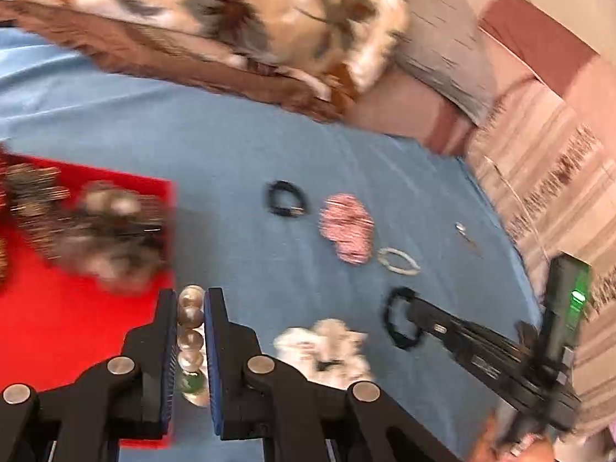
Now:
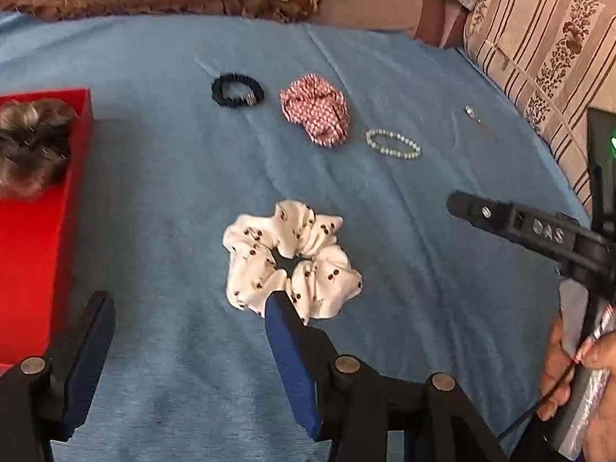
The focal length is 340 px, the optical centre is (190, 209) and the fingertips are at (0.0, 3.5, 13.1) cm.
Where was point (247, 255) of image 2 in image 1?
[300, 361]
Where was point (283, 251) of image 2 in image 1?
[323, 357]
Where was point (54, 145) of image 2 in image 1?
[156, 247]
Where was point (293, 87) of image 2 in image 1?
[332, 205]
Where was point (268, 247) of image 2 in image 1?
[313, 355]
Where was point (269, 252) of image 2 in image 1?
[313, 358]
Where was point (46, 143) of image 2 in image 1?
[149, 244]
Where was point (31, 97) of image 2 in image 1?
[122, 181]
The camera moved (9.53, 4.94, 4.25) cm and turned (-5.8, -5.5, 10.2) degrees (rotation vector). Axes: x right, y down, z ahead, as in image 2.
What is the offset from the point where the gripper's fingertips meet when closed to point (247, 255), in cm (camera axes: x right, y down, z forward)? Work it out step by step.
Same point in image 1: (300, 361)
Lens distortion: too large to triangulate
Depth ~ 20.1 cm
Right of the camera = (x - centre x) * depth / focal length = (247 - 190) * 20.1 / 340 = 3.4 cm
Down from the camera = (y - centre y) * depth / focal length = (255 - 209) * 20.1 / 340 = 2.7 cm
Offset = (right, down, depth) - fingertips = (3.4, 2.7, 20.1) - (0.0, 3.5, 13.1) = (3.4, -0.8, 7.0) cm
If I closed now, would that point be between the fingertips? no
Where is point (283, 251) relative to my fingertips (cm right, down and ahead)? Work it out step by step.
Same point in image 1: (323, 357)
Lens distortion: too large to triangulate
Depth ~ 20.2 cm
Right of the camera ~ 5.7 cm
Down from the camera ~ 2.5 cm
Offset = (right, down, depth) - fingertips = (5.7, 2.5, 20.2) - (0.0, 3.5, 13.1) = (5.7, -1.0, 7.1) cm
If I closed now, would that point be between the fingertips? no
